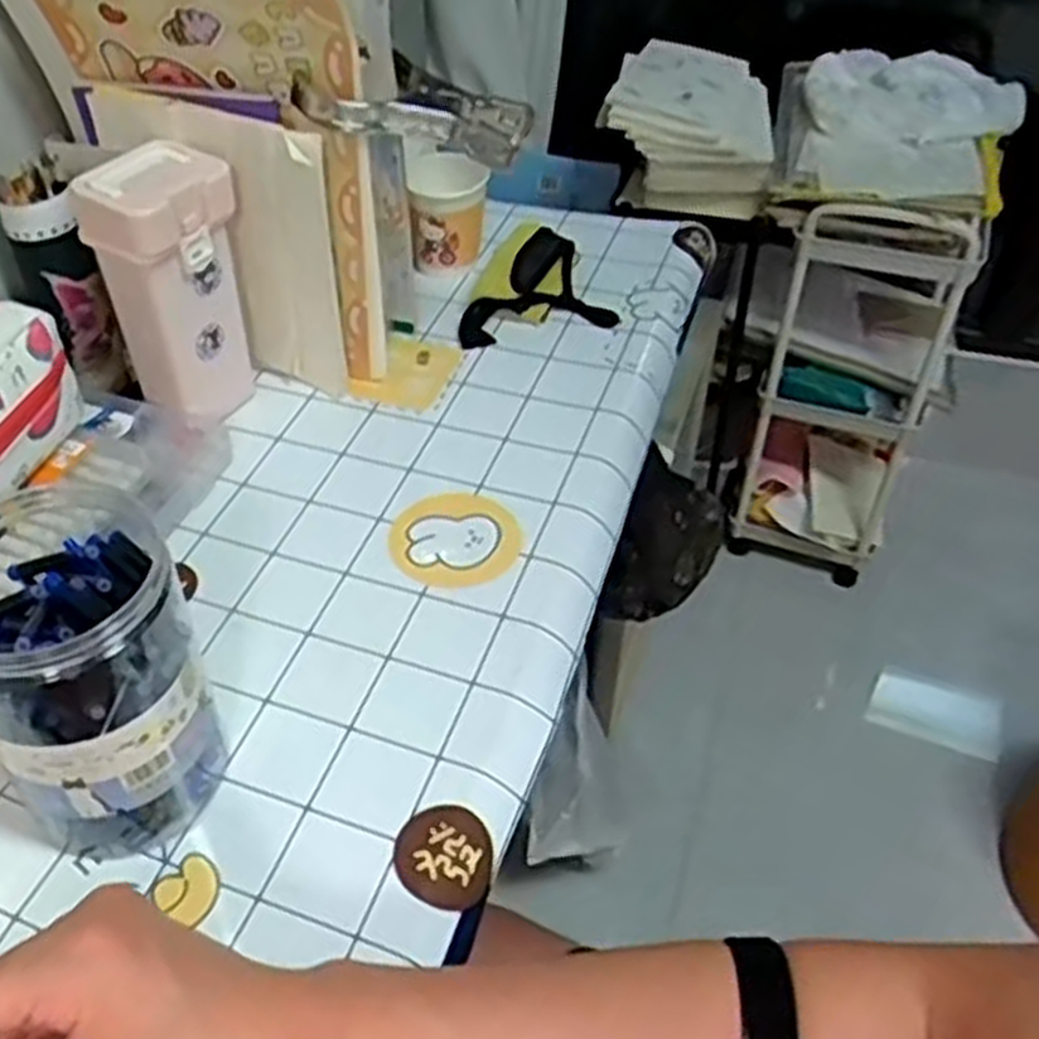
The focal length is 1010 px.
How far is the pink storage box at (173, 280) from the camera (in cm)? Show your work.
Edges: (129, 150), (231, 414)
Physical span ≈ 18.4 cm
Span in the image = √((231 - 129)² + (414 - 150)²) = 283 px
Depth = focal length · physical span / span in the image = 1010 · 18.4 / 283 = 65.7 cm
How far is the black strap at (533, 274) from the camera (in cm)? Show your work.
Edges: (459, 321), (621, 320)
Physical span ≈ 12.2 cm
Span in the image = √((621 - 459)² + (321 - 320)²) = 162 px
Depth = focal length · physical span / span in the image = 1010 · 12.2 / 162 = 76.1 cm
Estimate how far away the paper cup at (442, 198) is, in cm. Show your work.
Edges: (447, 150), (447, 273)
Physical span ≈ 9.9 cm
Span in the image = 273 - 150 = 123 px
Depth = focal length · physical span / span in the image = 1010 · 9.9 / 123 = 81.3 cm
